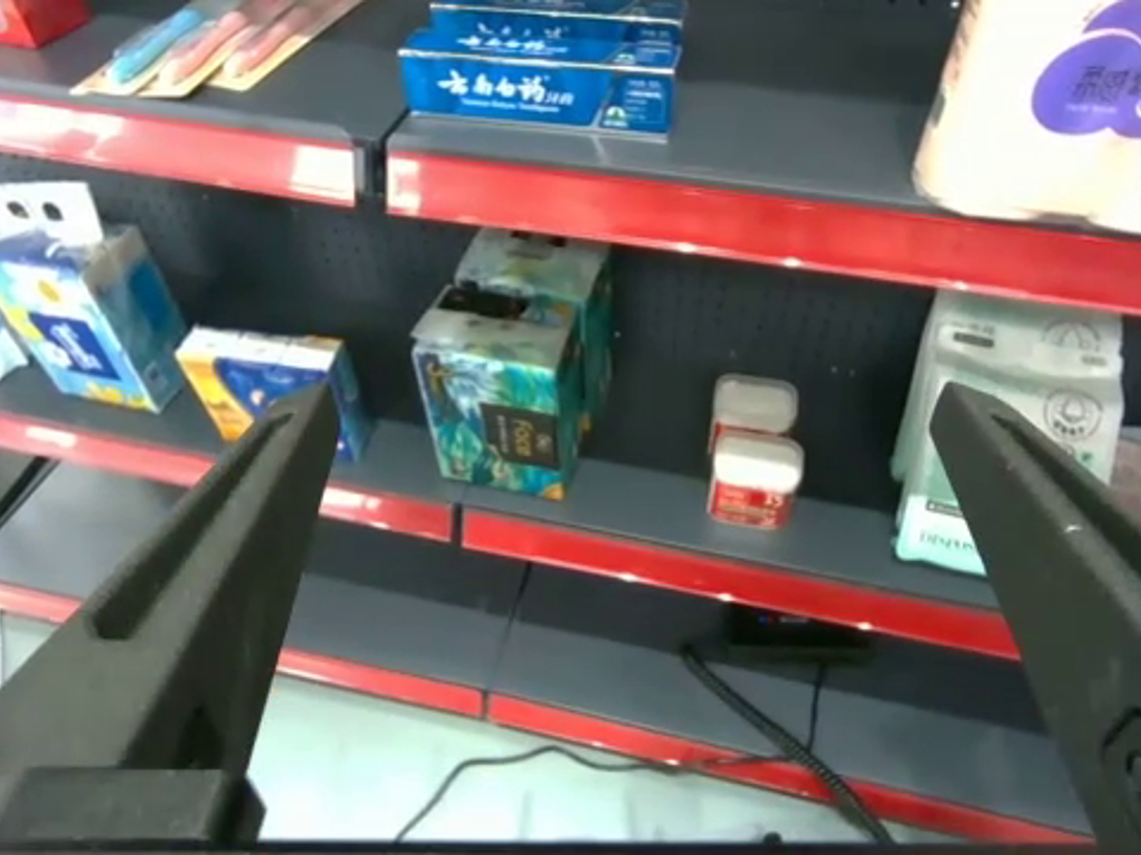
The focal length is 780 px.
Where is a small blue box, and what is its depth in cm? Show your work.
Location: (552, 81)
Opposite edges: (403, 72), (671, 90)
Size in pixels = √((671 - 403)² + (90 - 72)²) = 269 px
Physical size ≈ 17.5 cm
Depth = focal length · physical size / size in pixels = 780 · 17.5 / 269 = 50.7 cm
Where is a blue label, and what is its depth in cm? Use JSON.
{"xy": [1135, 81], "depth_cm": 39.5}
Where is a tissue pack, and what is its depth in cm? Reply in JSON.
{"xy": [495, 340], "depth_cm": 66.6}
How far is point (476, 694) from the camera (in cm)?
100.1
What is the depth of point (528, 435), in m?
0.72
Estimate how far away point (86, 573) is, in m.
1.04
